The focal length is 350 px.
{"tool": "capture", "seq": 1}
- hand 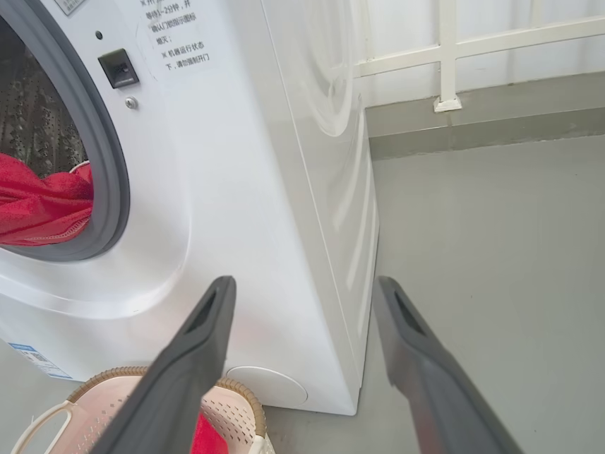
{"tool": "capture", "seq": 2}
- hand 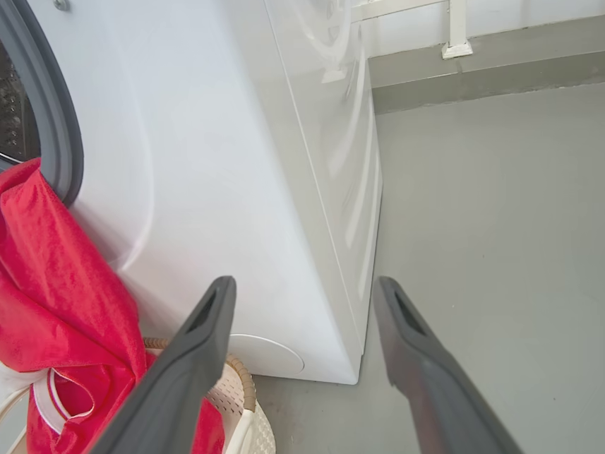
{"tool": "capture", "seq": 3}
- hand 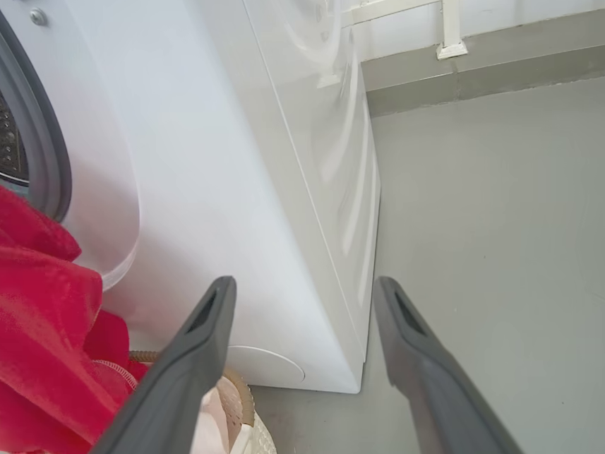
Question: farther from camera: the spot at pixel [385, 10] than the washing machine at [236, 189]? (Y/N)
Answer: Y

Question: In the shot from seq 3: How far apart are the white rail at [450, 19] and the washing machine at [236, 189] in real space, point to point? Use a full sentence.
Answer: The straight-line distance between the white rail at [450, 19] and the washing machine at [236, 189] is 103.0 cm.

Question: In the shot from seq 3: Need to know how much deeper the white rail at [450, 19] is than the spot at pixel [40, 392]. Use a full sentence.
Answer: The depth of the white rail at [450, 19] minus the depth of the spot at pixel [40, 392] comes out to 76.4 cm.

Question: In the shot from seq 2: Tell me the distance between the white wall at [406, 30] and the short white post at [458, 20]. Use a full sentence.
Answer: Taking depth into account, the white wall at [406, 30] and the short white post at [458, 20] are 15.6 cm apart.

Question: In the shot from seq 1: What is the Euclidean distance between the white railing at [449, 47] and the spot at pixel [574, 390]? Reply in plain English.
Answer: Straight-line distance, the white railing at [449, 47] to the spot at pixel [574, 390]: 95.2 cm.

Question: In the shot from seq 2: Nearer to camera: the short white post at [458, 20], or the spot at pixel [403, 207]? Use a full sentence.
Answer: Checking the short white post at [458, 20] against the spot at pixel [403, 207], the one with less depth is the spot at pixel [403, 207].

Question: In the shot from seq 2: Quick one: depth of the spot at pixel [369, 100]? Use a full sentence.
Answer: Seen from the camera, the spot at pixel [369, 100] lies at a depth of 61.5 cm.

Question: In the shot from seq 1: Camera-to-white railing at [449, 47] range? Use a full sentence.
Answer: The distance between the lens and the white railing at [449, 47] is 104.7 cm.

